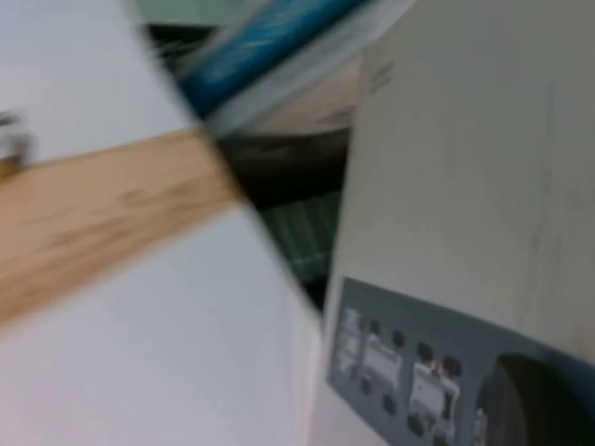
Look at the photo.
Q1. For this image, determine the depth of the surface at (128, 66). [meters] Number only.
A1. 0.328

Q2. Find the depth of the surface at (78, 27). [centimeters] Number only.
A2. 32.0

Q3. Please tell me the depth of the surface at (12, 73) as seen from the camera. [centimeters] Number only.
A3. 28.8

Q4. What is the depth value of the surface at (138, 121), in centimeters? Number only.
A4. 31.9

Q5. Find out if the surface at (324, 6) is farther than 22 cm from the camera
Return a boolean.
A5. true

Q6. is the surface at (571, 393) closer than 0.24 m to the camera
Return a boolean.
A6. true

